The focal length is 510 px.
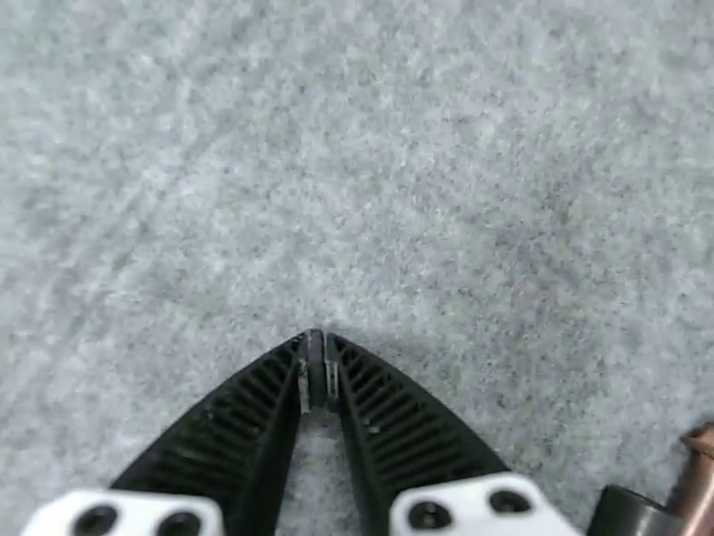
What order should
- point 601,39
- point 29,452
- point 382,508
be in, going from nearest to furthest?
point 382,508
point 29,452
point 601,39

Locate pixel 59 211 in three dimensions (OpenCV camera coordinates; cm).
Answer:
(-6.5, -1.1, 11.6)

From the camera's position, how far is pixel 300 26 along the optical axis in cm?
12.3

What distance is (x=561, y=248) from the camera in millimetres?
136

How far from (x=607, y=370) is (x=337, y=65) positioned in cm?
10.8

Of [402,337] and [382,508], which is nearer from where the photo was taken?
[382,508]

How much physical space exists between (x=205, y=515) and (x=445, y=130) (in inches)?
4.02

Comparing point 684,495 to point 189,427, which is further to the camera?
point 684,495

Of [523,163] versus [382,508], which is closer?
[382,508]

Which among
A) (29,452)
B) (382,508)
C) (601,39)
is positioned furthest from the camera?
(601,39)

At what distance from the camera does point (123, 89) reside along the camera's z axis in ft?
0.39

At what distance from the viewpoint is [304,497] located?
120 mm

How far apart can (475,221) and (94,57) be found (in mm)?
101

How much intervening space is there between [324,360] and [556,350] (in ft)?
0.21

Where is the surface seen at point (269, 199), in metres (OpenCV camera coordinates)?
(-0.018, -0.015, 0.123)

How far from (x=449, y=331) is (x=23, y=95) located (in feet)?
0.38

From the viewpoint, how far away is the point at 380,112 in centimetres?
12.8

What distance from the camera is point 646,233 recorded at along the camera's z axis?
140 mm

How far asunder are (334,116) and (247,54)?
0.03 m

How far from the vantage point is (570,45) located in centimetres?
13.5

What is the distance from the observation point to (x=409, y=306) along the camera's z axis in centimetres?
12.9

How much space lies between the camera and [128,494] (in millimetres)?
74

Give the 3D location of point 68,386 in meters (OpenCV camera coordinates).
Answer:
(-0.063, 0.029, 0.116)
